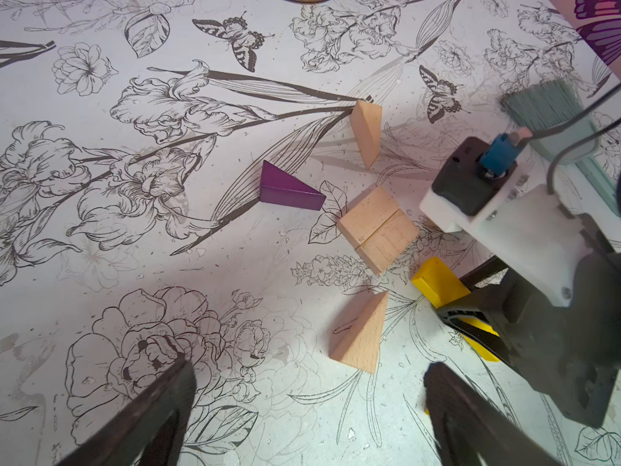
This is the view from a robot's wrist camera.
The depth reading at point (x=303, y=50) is 32.5 cm.
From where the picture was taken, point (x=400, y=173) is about 29.0 cm away.
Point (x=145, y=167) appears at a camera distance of 24.0 cm.
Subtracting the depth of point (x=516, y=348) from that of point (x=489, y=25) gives 27.3 cm.
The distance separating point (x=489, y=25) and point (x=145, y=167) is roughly 54.5 cm.
